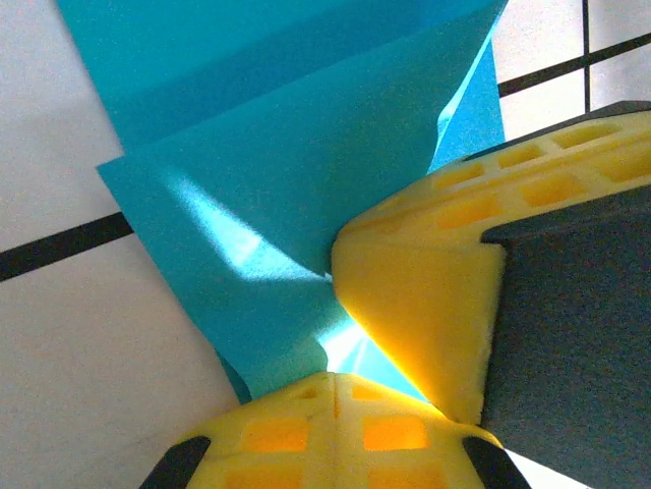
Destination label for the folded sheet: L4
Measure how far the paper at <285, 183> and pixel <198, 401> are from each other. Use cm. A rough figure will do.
approx 4 centimeters

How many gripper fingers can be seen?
Two gripper fingers can be seen.

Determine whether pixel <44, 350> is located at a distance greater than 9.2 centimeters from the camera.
nope

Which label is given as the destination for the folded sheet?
L4

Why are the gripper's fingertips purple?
They aren't purple; they're yellow.

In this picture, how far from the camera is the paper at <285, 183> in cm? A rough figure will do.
8 centimeters, roughly.

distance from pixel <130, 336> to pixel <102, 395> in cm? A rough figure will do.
Just about 1 centimeter.

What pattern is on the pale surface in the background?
It has dark straight lines running across it.

